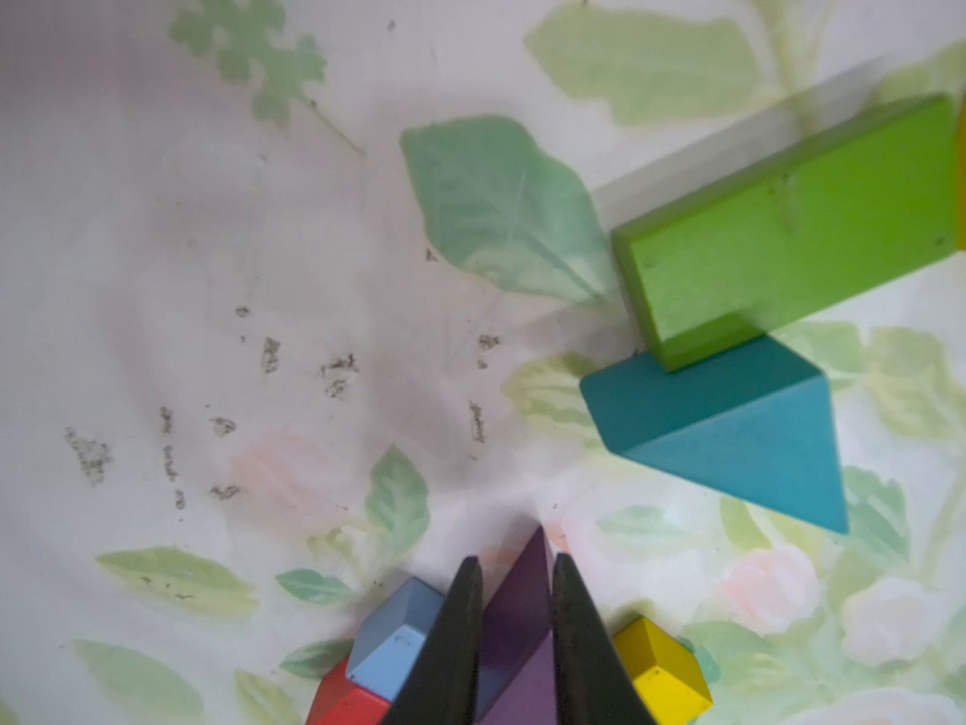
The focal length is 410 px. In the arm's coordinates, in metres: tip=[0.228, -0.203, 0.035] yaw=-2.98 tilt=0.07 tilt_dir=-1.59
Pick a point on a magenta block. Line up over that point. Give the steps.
Magenta block: at (515, 681)
Where the gripper would land: (520, 505)
Gap right in the image ~ -0.001 m
Gap up in the image ~ -0.012 m
Image right, in the arm's axes = (cos(yaw), sin(yaw)) = (cos(-2.98), sin(-2.98)) = (-0.987, -0.161)
Image up, in the arm's axes = (-sin(yaw), cos(yaw)) = (0.161, -0.987)
Move = gap right * image right + gap up * image up = -0.001 * (-0.987, -0.161) + (-0.012) * (0.161, -0.987) = (-0.001, 0.012) m
New position = tip + move = (0.228, -0.203) + (-0.001, 0.012) = (0.227, -0.191) m
Distance to move = sqrt((-0.001)**2 + 0.012**2) = 0.012 m
Lined up to begin with (within 0.02 m)? 0.012 < 0.02, so yes
